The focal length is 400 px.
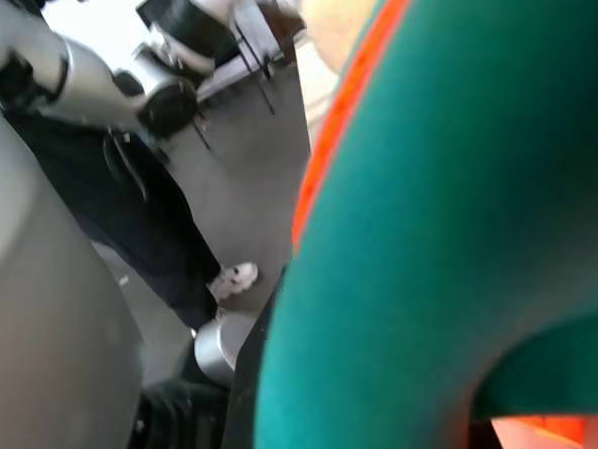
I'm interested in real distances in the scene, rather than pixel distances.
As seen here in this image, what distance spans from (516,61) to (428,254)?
35 mm

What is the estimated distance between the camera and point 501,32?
0.06 metres

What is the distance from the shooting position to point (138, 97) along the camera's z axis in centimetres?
34.4

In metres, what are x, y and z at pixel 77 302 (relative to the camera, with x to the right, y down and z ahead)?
(-0.119, 0.042, 0.212)

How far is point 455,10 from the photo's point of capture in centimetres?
6.6

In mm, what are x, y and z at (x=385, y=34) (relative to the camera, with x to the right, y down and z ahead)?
(15, -33, 69)

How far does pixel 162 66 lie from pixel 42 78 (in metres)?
0.10

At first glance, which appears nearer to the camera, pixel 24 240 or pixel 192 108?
pixel 24 240

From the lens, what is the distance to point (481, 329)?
6.6 cm

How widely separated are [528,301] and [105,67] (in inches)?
14.13

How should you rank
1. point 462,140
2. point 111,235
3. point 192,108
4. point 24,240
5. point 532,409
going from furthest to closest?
point 111,235, point 192,108, point 24,240, point 532,409, point 462,140

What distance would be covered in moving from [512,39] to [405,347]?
5.2 cm

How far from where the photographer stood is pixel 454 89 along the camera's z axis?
0.07 metres

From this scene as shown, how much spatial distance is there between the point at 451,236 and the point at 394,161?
19 mm

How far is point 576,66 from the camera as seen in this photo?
1.72 inches

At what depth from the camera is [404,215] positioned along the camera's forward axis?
5.6 cm

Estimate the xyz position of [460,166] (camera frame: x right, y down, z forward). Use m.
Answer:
(0.021, -0.007, 0.051)

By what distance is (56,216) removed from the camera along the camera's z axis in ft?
0.73

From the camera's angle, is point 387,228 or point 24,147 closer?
point 387,228

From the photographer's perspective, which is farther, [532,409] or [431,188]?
[532,409]

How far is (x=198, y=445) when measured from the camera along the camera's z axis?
288mm

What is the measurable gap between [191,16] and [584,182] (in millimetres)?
368

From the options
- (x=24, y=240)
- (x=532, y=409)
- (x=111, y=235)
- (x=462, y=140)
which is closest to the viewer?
(x=462, y=140)
